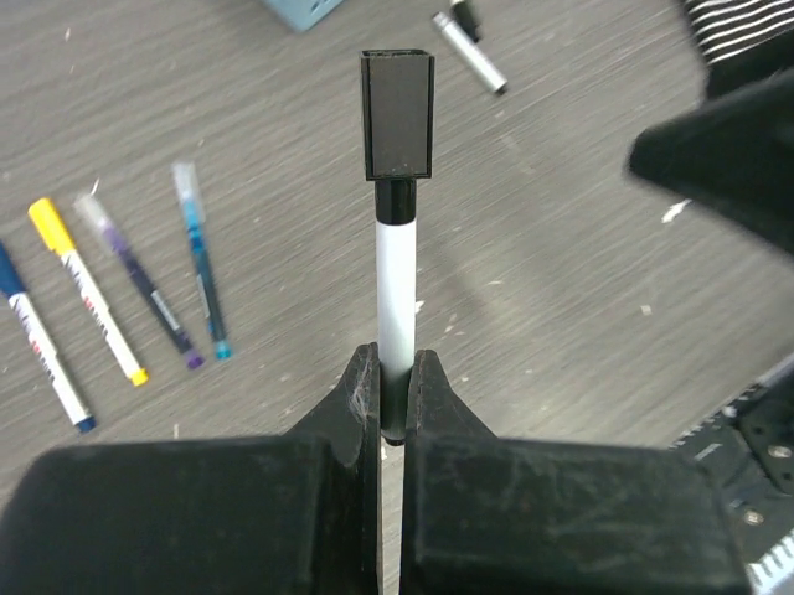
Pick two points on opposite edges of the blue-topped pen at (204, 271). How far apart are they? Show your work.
Real size ≈ 14.2 cm
Opposite edges: (181, 161), (223, 358)
Size in pixels = √((223 - 181)² + (358 - 161)²) = 201 px
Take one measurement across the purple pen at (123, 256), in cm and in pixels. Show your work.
Real size ≈ 14.1 cm
Opposite edges: (81, 196), (199, 364)
Size in pixels = √((199 - 81)² + (364 - 196)²) = 205 px
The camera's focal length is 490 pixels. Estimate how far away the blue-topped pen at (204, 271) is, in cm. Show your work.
Depth = focal length × real size / size in pixels = 490 × 14.2 / 201 = 34.6 cm
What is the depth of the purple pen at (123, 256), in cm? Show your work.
Depth = focal length × real size / size in pixels = 490 × 14.1 / 205 = 33.7 cm
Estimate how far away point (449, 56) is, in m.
0.389
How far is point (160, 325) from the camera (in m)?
0.327
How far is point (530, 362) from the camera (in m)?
0.362
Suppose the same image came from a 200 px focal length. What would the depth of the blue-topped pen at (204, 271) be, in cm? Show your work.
Depth = focal length × real size / size in pixels = 200 × 14.2 / 201 = 14.1 cm
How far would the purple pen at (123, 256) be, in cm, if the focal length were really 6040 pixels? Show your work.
Depth = focal length × real size / size in pixels = 6040 × 14.1 / 205 = 415.4 cm
